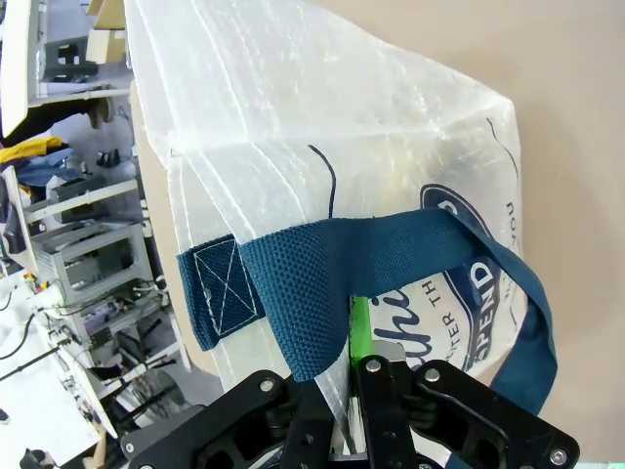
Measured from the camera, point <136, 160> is 224.0 cm away.
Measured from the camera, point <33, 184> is 231.3 cm away.
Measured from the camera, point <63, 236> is 210.9 cm away.
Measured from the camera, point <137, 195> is 231.1 cm away.
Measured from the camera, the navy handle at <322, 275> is 10.8 cm away.
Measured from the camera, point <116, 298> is 219.9 cm away.
